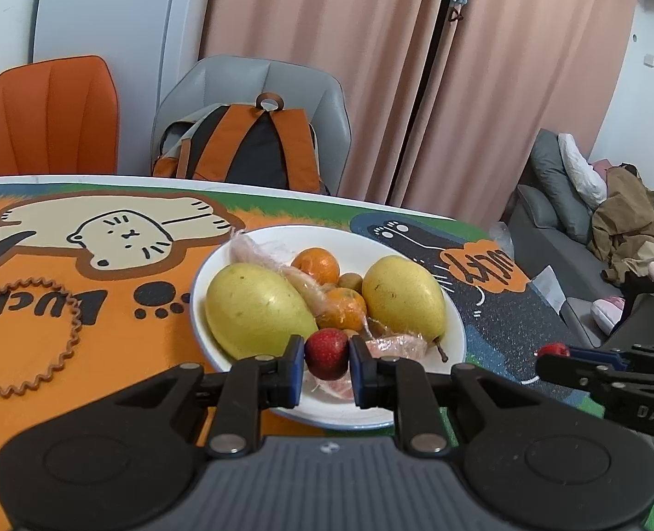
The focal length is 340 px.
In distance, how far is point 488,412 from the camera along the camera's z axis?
68 millimetres

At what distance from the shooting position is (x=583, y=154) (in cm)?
184.4

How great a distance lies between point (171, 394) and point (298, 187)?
627 millimetres

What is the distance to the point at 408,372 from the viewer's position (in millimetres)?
95

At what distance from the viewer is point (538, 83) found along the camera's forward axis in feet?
4.720

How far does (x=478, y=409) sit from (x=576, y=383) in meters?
0.134

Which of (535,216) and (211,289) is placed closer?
(211,289)

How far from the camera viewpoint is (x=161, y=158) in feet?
2.119

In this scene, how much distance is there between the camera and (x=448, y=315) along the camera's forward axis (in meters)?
0.267

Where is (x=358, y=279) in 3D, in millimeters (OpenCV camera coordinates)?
(27, 11, 290)

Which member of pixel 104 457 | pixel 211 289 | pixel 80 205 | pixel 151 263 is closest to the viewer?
pixel 104 457

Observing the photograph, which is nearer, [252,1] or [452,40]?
[252,1]

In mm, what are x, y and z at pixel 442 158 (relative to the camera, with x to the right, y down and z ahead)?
(588, -546, 1622)

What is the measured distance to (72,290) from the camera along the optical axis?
0.781 ft

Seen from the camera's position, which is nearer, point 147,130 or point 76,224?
point 76,224

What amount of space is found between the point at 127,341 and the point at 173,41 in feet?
3.075

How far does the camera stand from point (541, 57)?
1.337 meters

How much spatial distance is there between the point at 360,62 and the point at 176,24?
2.734 ft

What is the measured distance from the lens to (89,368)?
0.620 ft

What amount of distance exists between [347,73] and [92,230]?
1.342m

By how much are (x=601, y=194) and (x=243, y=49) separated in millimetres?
2050

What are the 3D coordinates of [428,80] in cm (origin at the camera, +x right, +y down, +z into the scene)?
(47.6, -86.6, 138.6)

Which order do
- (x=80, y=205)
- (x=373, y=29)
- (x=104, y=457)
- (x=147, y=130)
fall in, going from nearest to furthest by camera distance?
(x=104, y=457) < (x=80, y=205) < (x=147, y=130) < (x=373, y=29)
